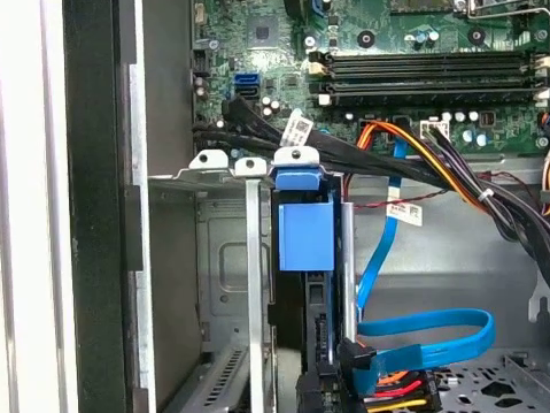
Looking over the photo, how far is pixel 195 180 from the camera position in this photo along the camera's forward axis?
0.203 meters

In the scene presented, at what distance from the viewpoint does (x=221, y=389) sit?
9.83 inches

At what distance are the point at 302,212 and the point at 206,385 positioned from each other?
5.25 inches

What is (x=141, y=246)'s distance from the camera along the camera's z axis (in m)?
0.173

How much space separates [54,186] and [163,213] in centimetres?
14.5

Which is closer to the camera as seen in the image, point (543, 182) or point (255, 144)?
point (255, 144)

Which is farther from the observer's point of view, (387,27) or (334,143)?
(387,27)

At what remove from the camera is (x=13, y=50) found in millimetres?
359

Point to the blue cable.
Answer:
(451, 350)

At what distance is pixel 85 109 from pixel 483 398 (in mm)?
262

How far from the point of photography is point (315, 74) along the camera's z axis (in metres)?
0.300

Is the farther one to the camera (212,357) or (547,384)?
(212,357)

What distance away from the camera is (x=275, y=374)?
0.184m

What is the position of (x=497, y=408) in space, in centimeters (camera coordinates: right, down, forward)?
(12.7, 11.5, 24.8)

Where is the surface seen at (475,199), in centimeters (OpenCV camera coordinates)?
(11.4, -0.4, 25.3)

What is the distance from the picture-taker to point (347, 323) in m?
0.186

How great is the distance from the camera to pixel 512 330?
0.320 m

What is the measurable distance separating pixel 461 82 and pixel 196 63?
0.586ft
